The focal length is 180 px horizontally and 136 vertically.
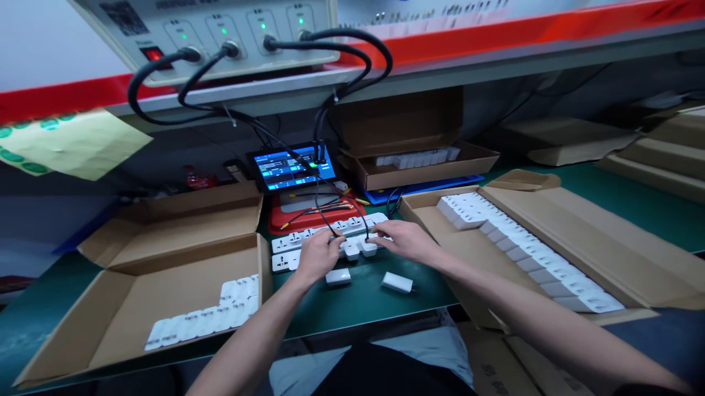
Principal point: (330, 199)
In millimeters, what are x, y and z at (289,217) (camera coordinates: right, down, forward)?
(-139, 83, 594)

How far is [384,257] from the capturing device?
0.475m

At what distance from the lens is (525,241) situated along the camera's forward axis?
1.396 feet

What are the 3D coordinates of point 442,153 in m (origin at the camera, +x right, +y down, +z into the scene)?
(0.447, -0.242, 0.698)

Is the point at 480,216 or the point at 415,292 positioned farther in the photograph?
the point at 480,216

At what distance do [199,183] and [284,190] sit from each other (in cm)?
31.9

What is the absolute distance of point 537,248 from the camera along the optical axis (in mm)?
410

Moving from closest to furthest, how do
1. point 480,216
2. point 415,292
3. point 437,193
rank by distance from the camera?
point 415,292 < point 480,216 < point 437,193

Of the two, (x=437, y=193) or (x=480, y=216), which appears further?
(x=437, y=193)

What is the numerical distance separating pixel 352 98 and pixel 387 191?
1.420 ft

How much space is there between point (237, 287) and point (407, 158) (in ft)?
2.571

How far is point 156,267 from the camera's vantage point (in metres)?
0.526

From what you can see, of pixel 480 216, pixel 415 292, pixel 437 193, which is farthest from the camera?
pixel 437 193

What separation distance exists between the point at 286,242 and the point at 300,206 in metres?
0.170

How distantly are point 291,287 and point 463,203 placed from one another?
0.558 m

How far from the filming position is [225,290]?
416 mm

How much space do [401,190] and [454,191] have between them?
0.509 feet

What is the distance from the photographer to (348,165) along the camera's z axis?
30.91 inches

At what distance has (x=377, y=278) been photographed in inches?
17.57

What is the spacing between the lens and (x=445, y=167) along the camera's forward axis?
571mm

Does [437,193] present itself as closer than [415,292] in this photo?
No

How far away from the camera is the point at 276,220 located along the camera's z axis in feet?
1.962

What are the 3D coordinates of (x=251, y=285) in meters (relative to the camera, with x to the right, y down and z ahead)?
(-0.188, 0.274, 0.418)
